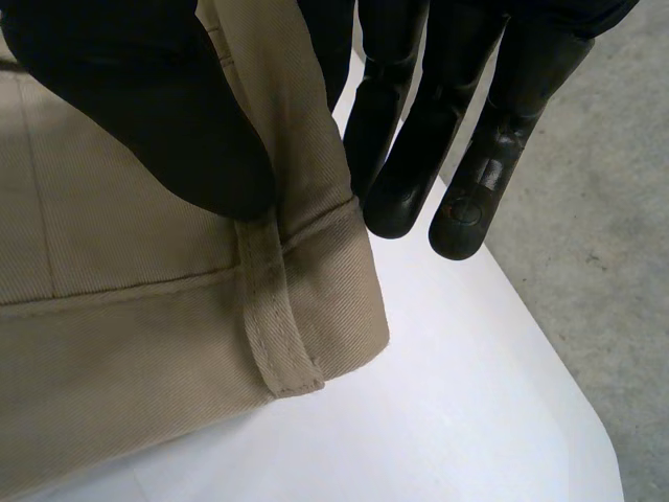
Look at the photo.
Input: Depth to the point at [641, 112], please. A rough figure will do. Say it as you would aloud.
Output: Forty-eight centimetres.
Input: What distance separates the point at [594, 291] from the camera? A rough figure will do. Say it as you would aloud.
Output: Fifty-four centimetres.
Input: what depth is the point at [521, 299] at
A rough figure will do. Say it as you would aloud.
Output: Fifty-nine centimetres.
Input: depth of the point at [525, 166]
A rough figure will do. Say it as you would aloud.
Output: Fifty-five centimetres.
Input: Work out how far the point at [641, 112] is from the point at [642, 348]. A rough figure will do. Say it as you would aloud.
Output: Thirty centimetres.
